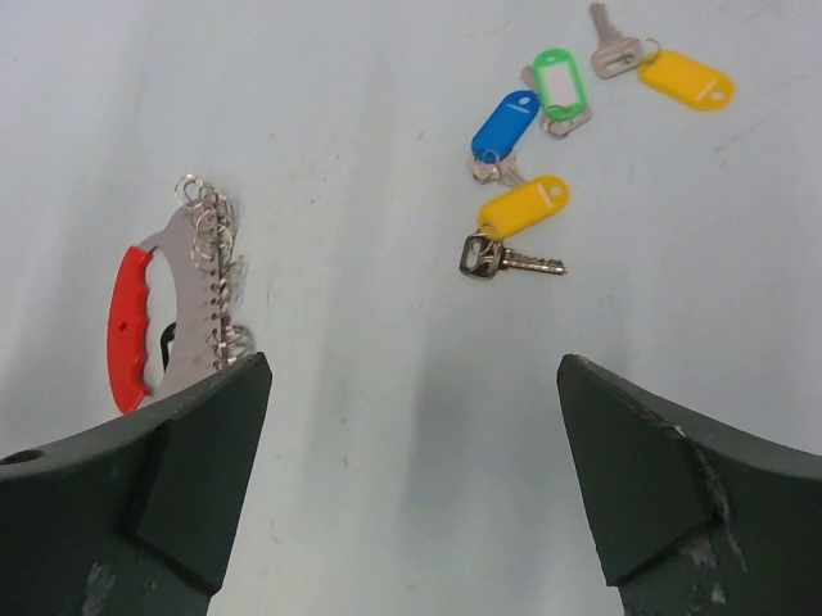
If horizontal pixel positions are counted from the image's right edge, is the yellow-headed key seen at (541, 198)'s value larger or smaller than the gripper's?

smaller

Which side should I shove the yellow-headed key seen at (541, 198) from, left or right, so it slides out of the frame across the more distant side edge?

right

